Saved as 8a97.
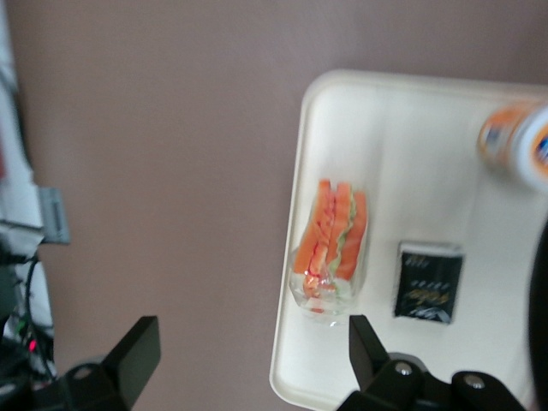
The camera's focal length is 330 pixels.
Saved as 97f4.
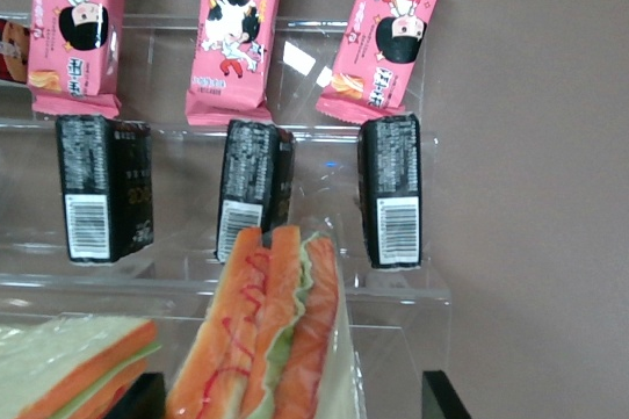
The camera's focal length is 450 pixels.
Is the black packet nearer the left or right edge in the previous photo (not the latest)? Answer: right
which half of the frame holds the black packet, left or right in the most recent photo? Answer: left
